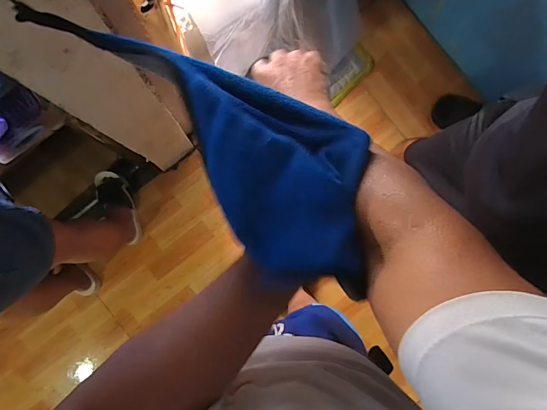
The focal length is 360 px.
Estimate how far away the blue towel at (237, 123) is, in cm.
30.0
